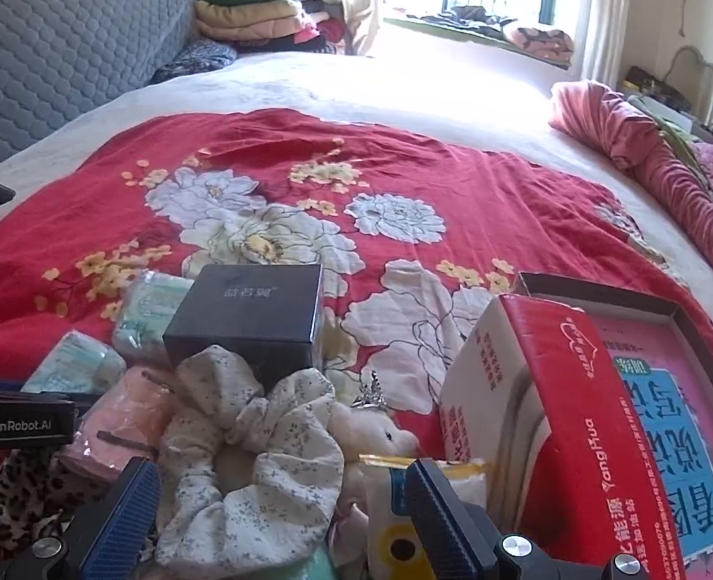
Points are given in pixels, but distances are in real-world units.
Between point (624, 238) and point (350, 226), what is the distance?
0.39 metres

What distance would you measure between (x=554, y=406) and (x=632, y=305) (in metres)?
0.28

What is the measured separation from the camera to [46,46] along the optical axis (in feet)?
2.01

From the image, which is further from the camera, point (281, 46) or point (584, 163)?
point (281, 46)

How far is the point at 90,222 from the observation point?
0.36 m

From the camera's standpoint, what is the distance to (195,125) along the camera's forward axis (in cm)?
57.4

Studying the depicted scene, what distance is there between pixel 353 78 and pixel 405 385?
3.589ft

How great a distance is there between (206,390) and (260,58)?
5.138ft

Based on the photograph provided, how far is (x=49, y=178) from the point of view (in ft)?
1.51

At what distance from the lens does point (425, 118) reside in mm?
794

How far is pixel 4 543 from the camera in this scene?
3.92 inches

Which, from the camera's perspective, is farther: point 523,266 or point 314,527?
point 523,266

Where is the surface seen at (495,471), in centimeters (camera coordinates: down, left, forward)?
(7.2, -6.0, 15.1)

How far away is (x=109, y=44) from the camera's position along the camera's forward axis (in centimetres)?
85.3

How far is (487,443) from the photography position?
0.541 feet

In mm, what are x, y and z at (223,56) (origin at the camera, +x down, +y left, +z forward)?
(-890, 443, 1302)

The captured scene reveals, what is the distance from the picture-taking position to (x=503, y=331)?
0.18m

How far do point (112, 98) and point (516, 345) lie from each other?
118.0cm

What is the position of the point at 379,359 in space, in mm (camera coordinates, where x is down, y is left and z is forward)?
(44, -15, 258)

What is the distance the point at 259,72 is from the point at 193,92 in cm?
36.8

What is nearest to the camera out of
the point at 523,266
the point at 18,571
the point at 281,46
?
the point at 18,571

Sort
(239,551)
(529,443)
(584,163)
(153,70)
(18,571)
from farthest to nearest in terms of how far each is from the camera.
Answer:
(153,70) → (584,163) → (529,443) → (239,551) → (18,571)

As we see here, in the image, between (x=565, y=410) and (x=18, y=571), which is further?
(x=565, y=410)
